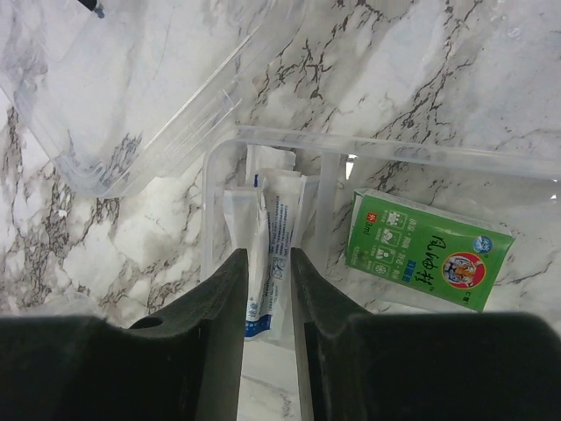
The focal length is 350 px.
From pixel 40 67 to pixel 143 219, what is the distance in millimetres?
117

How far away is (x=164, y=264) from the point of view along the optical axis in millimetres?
214

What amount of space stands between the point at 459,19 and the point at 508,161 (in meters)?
0.059

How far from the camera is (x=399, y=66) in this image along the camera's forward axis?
14.4 centimetres

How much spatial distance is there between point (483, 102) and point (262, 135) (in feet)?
0.320

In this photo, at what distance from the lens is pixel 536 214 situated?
5.42 inches

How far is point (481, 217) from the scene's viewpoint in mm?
145

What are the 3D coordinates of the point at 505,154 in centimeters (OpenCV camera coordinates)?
(9.0, -2.3, 13.7)

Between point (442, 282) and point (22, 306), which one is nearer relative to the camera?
point (442, 282)

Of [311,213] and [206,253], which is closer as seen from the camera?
[311,213]

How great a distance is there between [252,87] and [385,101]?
64mm

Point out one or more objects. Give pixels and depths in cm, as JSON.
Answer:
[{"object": "tray", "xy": [394, 152], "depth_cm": 15.2}]

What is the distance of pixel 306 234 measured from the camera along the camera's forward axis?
175 mm

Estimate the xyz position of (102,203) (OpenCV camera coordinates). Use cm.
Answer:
(-11.7, -0.6, 22.2)

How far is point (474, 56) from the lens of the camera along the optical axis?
13.4 centimetres

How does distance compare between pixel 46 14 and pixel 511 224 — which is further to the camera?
pixel 46 14

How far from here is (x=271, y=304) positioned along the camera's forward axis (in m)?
0.170

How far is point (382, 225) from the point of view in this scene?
0.138 m
